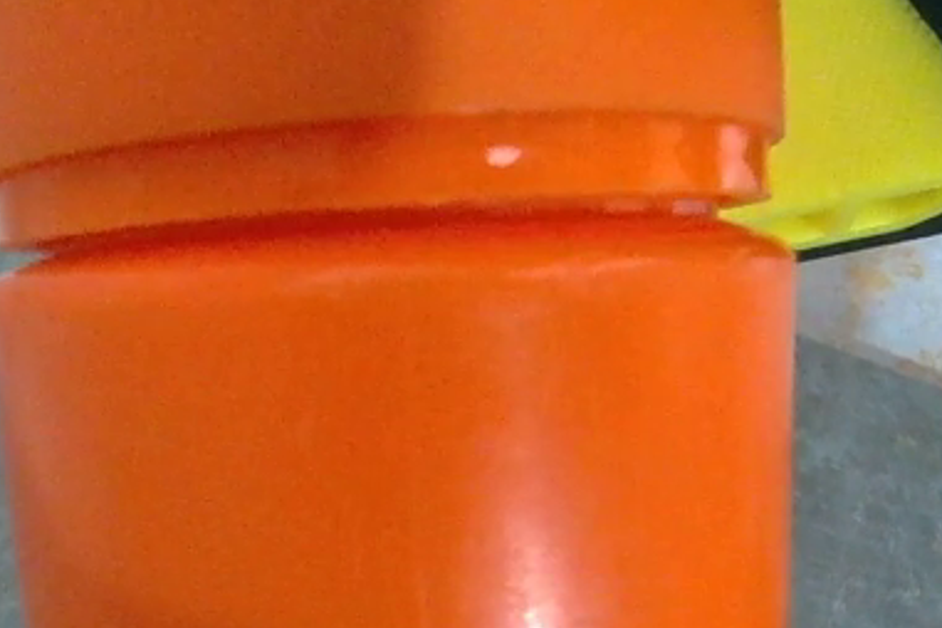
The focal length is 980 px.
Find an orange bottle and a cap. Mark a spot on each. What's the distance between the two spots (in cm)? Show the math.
Orange bottle: pixel (391, 354), depth ≈ 4.5 cm
Cap: pixel (194, 40), depth ≈ 4.5 cm
Offset across the image ≈ 1.7 cm
Depth offset = 4.5 - 4.5 = 0.0 cm
Total distance = √(offset across the image² + depth offset²) = √(1.7² + 0.0²) = 1.7 cm
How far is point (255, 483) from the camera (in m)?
0.047
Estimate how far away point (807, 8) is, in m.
0.110
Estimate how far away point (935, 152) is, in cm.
10.6
